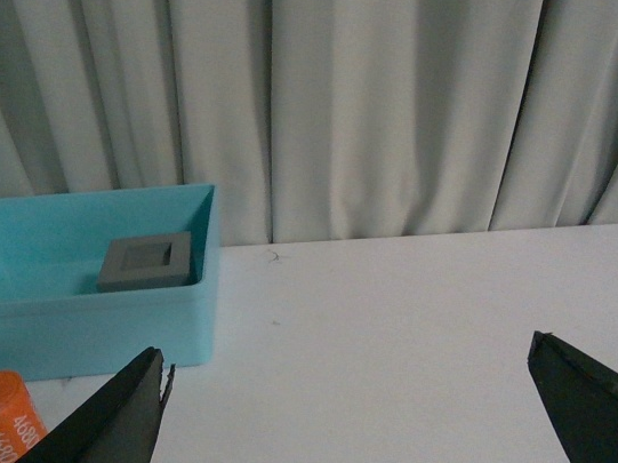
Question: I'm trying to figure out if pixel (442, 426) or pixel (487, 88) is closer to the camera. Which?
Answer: pixel (442, 426)

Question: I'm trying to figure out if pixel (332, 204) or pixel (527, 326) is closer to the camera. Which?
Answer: pixel (527, 326)

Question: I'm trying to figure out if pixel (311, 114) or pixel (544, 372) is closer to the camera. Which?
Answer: pixel (544, 372)

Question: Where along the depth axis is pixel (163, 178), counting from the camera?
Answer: approx. 23.0 inches

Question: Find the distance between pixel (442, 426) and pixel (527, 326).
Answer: approx. 7.0 inches

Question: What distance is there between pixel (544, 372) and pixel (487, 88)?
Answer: approx. 20.8 inches

